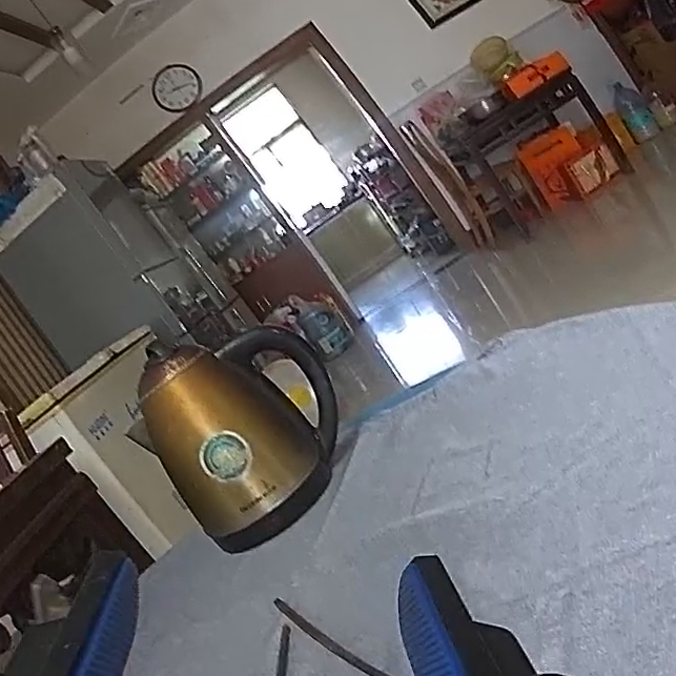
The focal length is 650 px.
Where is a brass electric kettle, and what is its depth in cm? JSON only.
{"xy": [241, 454], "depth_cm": 65.4}
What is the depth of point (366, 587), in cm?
46.3
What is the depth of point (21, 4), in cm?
294.0
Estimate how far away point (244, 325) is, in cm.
403.3
